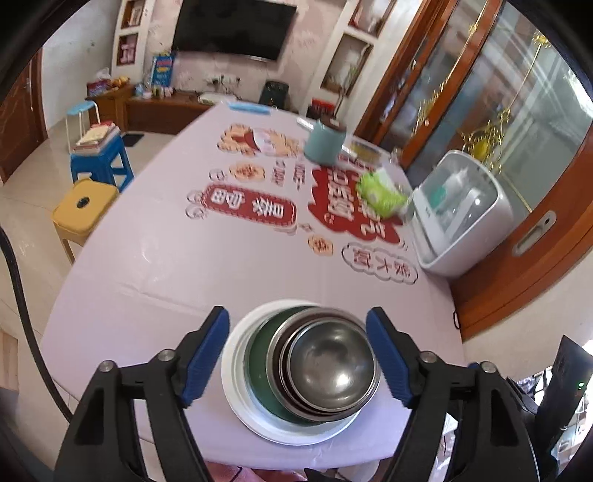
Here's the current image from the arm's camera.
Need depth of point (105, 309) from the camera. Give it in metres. approximately 0.258 m
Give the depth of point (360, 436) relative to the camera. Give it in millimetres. approximately 264 mm
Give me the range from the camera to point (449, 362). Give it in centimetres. approximately 39.5 cm
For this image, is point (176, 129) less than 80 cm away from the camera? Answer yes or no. no
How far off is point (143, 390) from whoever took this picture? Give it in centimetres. approximately 6.0 cm
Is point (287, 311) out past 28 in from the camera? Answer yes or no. no
